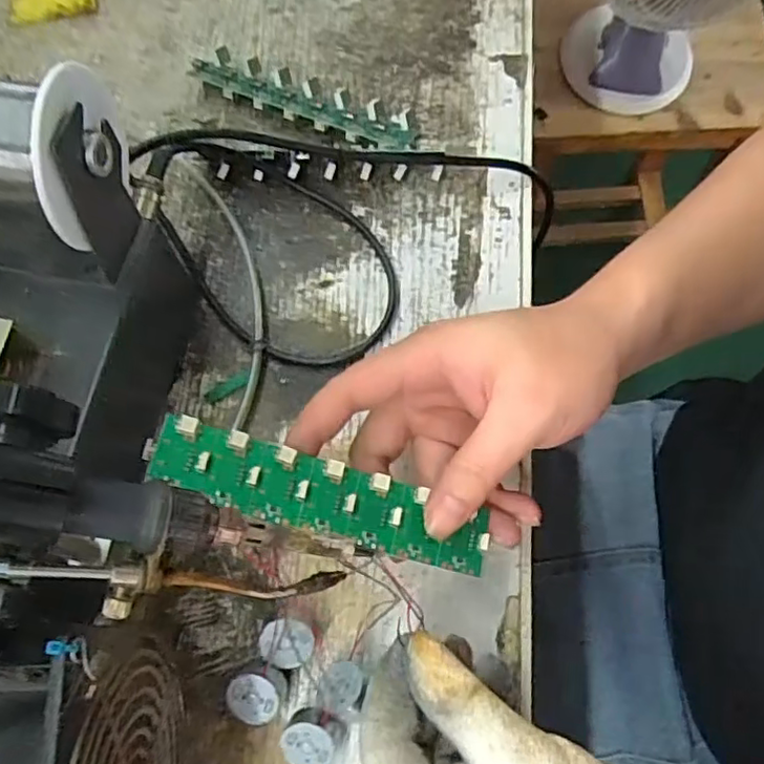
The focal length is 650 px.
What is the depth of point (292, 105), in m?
0.37
